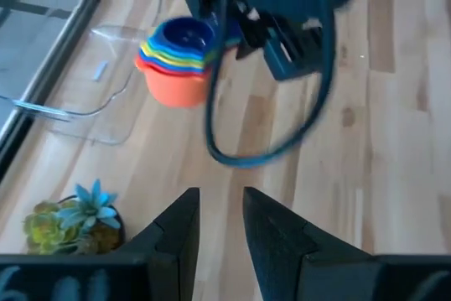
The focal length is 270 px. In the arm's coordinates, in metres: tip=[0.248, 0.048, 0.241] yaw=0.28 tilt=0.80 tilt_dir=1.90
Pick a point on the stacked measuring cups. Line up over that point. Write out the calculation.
Stacked measuring cups: pixel (175, 55)
Going straight down, the gripper lands at: (221, 257)
Offset right in the image ≈ -0.036 m
Offset up in the image ≈ 0.159 m
Image right, in the arm's axes = (cos(yaw), sin(yaw)) = (cos(0.28), sin(0.28)) = (0.961, 0.276)
Image up, in the arm's axes = (-sin(yaw), cos(yaw)) = (-0.276, 0.961)
Move = offset right × image right + offset up × image up = -0.036 × (0.961, 0.276) + 0.159 × (-0.276, 0.961) = (-0.078, 0.143) m
Target = tip + move = (0.248, 0.048) + (-0.078, 0.143) = (0.170, 0.191) m
Distance to move = √((-0.078)² + 0.143²) = 0.163 m
Lined up before the move (within 0.02 m)? 0.163 ≥ 0.02, so no
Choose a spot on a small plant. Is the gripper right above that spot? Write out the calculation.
Small plant: pixel (73, 222)
Going straight down, the gripper lands at: (221, 257)
Offset right in the image ≈ -0.143 m
Offset up in the image ≈ 0.024 m
Image right, in the arm's axes = (cos(yaw), sin(yaw)) = (cos(0.28), sin(0.28)) = (0.961, 0.276)
Image up, in the arm's axes = (-sin(yaw), cos(yaw)) = (-0.276, 0.961)
Move = offset right × image right + offset up × image up = -0.143 × (0.961, 0.276) + 0.024 × (-0.276, 0.961) = (-0.144, -0.016) m
Target = tip + move = (0.248, 0.048) + (-0.144, -0.016) = (0.104, 0.032) m
Distance to move = √((-0.144)² + (-0.016)²) = 0.145 m
Lined up (within 0.02 m)? 0.145 ≥ 0.02, so no
